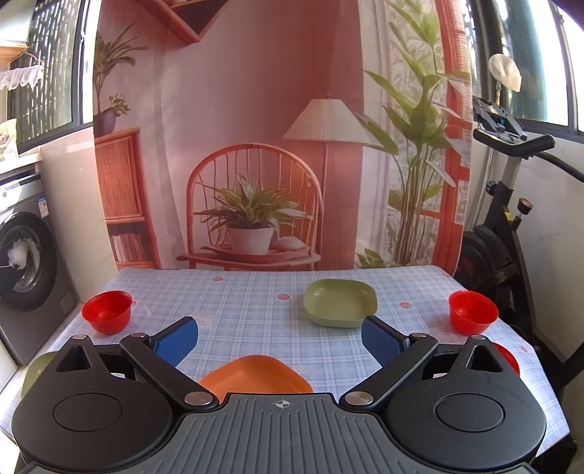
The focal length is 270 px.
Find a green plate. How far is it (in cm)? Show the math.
Location: (339, 302)
Edges: (303, 300), (378, 306)
Span in pixels = √((378 − 303)² + (306 − 300)²) = 75 px
True span ≈ 15.2 cm
Depth = focal length × true span / span in pixels = 270 × 15.2 / 75 = 54.7 cm
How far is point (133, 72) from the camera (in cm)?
61.0
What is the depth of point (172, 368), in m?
0.07
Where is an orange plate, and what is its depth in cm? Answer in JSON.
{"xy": [255, 375], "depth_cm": 38.4}
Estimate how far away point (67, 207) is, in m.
1.13
